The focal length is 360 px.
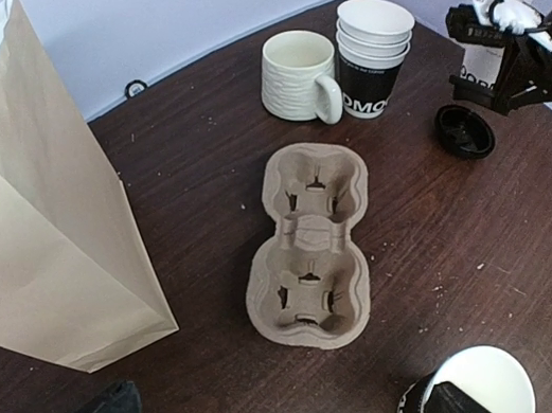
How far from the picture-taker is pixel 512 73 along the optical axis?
274 mm

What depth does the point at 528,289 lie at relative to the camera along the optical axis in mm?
323

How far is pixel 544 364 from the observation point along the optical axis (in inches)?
10.87

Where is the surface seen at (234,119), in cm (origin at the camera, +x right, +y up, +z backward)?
(-5.6, 11.9, -47.4)

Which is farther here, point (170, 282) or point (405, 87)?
point (405, 87)

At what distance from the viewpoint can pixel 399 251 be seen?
1.176ft

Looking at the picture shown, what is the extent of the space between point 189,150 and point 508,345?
1.438ft

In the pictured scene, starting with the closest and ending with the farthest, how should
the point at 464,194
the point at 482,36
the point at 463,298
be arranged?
the point at 482,36
the point at 463,298
the point at 464,194

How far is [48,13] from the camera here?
1.208 feet

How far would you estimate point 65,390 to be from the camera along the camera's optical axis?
29.3 cm

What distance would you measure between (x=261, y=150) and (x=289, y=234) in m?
0.14

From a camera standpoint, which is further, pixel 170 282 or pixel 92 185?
pixel 170 282

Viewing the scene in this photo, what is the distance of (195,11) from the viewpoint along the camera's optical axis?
1.726 ft

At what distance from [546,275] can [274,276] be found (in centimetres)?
31.6

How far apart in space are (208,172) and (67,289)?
0.26m

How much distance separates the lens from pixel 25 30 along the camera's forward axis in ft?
0.67

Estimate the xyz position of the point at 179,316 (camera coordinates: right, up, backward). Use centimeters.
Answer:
(-9.6, -10.8, -33.5)

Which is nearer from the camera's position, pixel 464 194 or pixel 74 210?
pixel 74 210

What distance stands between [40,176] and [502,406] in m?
0.31

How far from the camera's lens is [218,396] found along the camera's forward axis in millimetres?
292

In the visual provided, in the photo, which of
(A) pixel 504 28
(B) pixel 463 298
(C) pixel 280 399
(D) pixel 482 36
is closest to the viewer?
(A) pixel 504 28

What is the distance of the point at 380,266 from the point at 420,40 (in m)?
0.45

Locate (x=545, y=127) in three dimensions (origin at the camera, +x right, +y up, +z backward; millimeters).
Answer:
(431, 132, -451)
